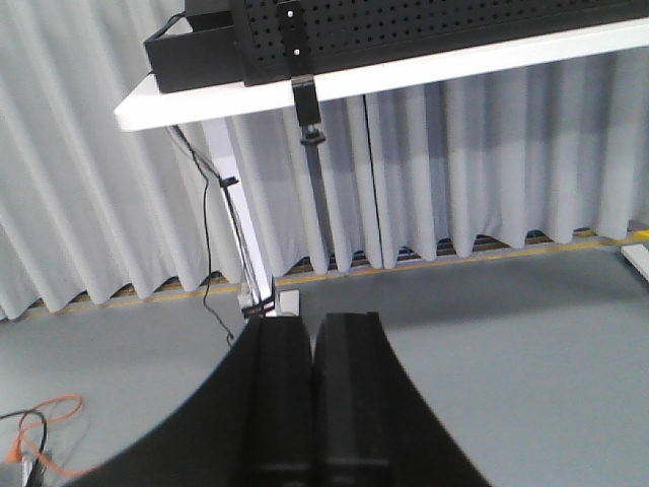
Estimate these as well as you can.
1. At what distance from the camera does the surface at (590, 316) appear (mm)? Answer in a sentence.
From the lens, the surface at (590, 316) is about 1348 mm away.
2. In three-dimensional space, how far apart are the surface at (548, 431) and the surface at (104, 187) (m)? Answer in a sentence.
The straight-line distance between the surface at (548, 431) and the surface at (104, 187) is 1.343 m.
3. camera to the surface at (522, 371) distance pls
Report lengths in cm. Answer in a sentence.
Looking through the camera, the surface at (522, 371) is about 123.4 cm away.
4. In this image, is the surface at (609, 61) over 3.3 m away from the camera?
No.
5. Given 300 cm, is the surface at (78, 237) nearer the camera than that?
Yes.
